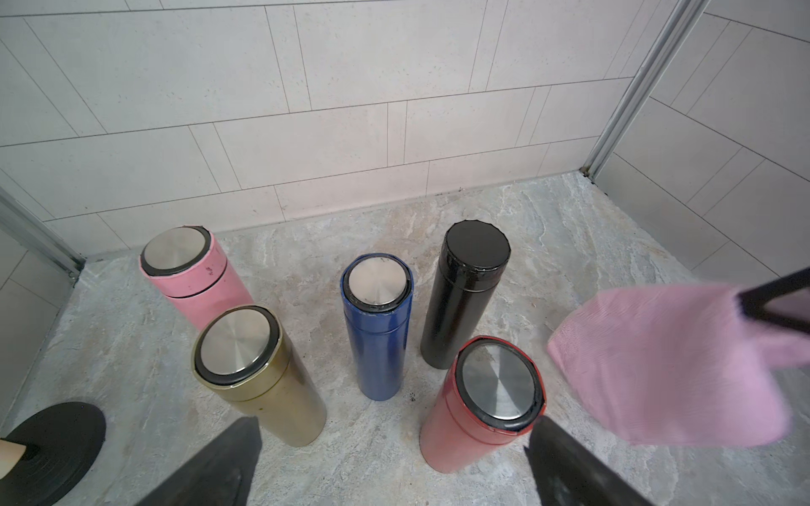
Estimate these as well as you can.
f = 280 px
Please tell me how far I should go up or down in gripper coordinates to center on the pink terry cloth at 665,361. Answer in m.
Shift 0.133 meters down.
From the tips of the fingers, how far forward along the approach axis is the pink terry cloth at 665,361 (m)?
I'd say 0.163 meters.
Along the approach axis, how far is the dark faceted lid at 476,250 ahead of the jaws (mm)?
Estimated 181 millimeters.
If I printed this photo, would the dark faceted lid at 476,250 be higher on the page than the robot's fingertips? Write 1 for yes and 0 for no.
1.
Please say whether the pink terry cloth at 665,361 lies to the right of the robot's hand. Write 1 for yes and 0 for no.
1
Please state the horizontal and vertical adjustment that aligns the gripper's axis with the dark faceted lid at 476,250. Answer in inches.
The gripper should go 3.1 inches to the right and 0.8 inches down.
